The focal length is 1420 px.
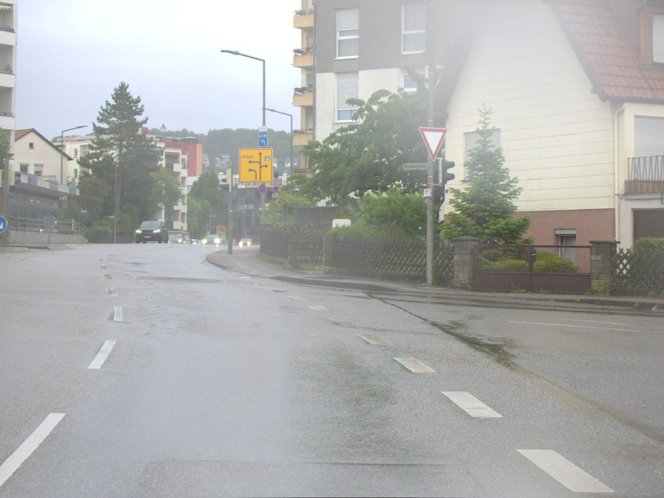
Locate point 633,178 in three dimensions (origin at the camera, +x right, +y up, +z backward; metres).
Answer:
(6.91, 1.61, -32.57)

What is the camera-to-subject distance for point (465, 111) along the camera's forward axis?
3861cm

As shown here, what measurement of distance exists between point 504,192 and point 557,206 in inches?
126

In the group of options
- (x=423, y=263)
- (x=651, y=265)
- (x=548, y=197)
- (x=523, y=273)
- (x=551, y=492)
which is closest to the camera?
(x=551, y=492)

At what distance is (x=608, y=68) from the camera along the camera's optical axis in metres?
32.6

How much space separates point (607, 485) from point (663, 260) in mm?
20545

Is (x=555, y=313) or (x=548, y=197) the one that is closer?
(x=555, y=313)

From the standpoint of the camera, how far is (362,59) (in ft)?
211

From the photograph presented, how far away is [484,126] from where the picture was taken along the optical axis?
124ft

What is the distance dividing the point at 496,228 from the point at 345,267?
16.8ft

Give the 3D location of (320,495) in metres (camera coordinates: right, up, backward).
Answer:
(-0.07, -1.37, -7.98)

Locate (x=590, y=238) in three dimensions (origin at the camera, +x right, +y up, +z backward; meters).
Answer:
(6.13, 0.25, -33.67)

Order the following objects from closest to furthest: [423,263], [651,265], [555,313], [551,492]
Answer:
[551,492], [555,313], [651,265], [423,263]

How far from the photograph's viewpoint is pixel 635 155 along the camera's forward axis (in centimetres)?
3248

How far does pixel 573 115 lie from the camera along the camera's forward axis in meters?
34.3

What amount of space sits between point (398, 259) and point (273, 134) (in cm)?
2998

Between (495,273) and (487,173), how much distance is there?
2.64 m

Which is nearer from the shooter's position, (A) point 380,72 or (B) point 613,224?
(B) point 613,224

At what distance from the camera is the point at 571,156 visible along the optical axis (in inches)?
1354

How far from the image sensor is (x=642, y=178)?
107 ft

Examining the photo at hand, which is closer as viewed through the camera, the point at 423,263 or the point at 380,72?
the point at 423,263

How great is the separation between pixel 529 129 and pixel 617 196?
4.00 metres

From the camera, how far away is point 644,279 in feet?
93.0
